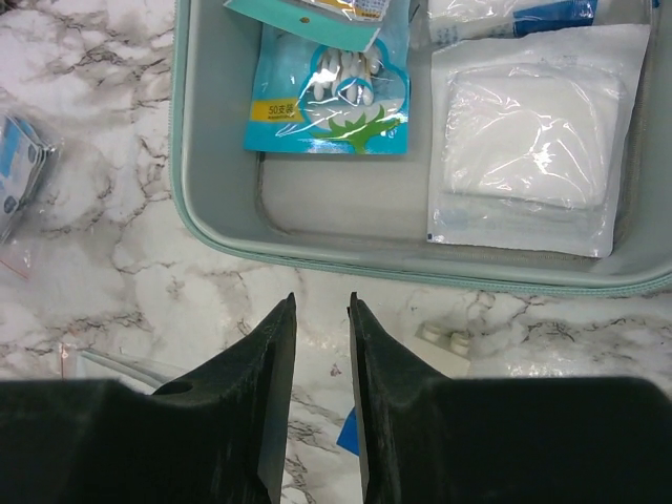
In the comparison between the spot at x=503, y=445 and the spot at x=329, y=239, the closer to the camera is the spot at x=503, y=445.
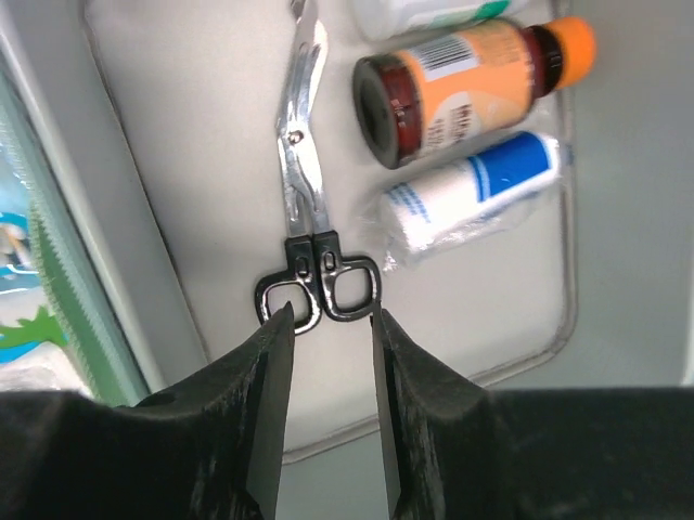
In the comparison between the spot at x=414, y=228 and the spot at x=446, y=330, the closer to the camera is the spot at x=414, y=228.
